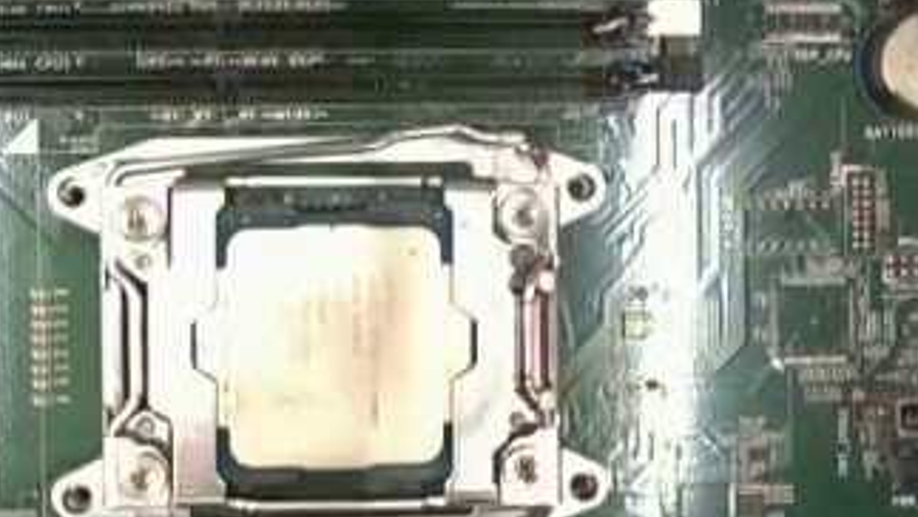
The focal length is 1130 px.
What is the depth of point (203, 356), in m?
0.204
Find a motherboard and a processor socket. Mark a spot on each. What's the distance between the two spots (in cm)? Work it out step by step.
Motherboard: pixel (1, 279), depth ≈ 20.8 cm
Processor socket: pixel (328, 316), depth ≈ 20.3 cm
Difference in the image plane ≈ 6.1 cm
Depth difference = 20.8 − 20.3 = 0.5 cm
Straight-line distance = √(difference in the image plane² + depth difference²) = √(6.1² + 0.5²) = 6.1 cm
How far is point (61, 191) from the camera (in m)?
0.210
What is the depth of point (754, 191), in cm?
21.6
